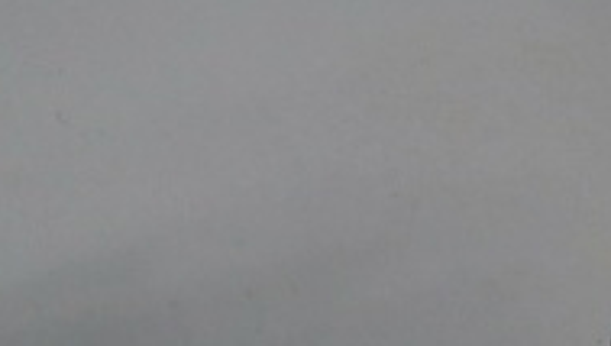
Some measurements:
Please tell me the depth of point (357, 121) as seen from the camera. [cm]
19.8cm
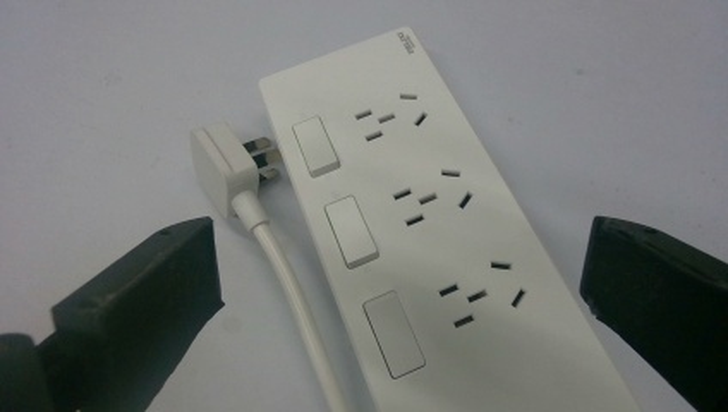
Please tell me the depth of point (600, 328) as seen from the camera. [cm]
16.1cm
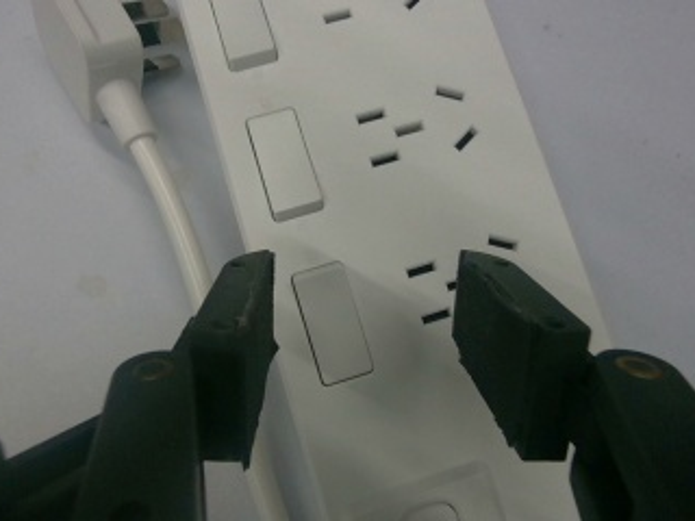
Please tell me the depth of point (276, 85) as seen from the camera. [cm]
12.9cm
